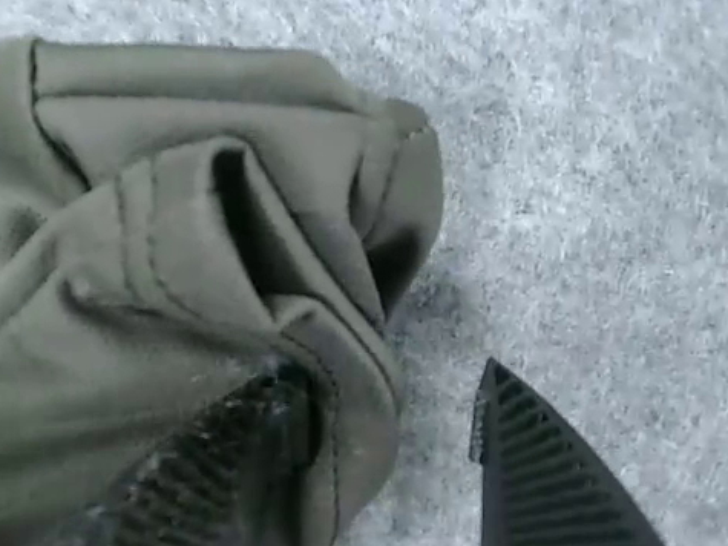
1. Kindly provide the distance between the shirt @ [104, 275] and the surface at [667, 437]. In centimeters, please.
12.7 centimeters
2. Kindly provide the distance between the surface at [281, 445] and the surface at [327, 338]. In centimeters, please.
2.1 centimeters
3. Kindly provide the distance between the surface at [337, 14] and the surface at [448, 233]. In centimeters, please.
5.4 centimeters
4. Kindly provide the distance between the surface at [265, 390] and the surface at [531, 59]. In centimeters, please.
9.7 centimeters
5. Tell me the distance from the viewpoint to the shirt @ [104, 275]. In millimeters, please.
127 millimeters
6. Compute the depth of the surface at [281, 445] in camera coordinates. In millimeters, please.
121 millimeters
